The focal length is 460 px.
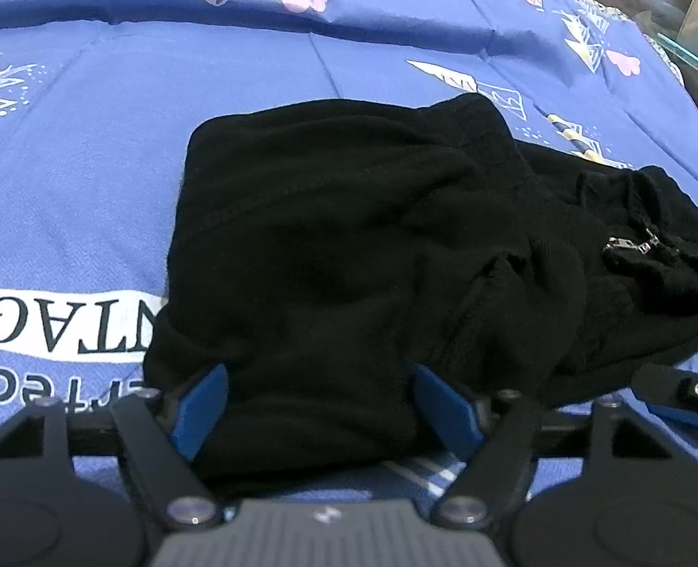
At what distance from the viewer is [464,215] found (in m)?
0.190

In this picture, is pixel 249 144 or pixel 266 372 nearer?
pixel 266 372

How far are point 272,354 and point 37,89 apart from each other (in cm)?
31.8

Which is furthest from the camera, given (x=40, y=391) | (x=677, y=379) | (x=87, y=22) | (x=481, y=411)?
(x=87, y=22)

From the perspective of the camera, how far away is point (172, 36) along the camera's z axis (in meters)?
0.419

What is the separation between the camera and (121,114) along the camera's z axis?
28.6 centimetres

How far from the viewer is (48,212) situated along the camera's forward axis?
0.202m

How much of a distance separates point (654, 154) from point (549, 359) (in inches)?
20.64

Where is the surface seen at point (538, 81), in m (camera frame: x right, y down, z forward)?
(0.270, -0.280, 0.562)

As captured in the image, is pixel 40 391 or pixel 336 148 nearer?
pixel 40 391

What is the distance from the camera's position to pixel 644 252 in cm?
27.8

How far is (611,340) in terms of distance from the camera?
21.3 cm

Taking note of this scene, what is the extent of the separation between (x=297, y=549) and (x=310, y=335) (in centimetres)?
10.4

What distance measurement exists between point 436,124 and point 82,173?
0.665 feet

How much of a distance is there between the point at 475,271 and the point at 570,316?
0.045m

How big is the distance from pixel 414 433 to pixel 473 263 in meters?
0.074

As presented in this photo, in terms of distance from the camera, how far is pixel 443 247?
188 mm

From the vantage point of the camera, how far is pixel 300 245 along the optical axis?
0.170 meters

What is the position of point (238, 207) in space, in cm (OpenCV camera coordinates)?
(-4.3, -2.9, 17.3)

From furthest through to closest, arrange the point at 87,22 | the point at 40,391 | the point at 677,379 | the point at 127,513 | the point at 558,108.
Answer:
the point at 558,108 > the point at 87,22 > the point at 677,379 > the point at 40,391 > the point at 127,513

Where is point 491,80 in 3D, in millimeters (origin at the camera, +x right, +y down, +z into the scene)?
(181, -252, 514)

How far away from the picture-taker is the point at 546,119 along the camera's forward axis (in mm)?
463

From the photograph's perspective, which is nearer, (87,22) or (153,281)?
(153,281)
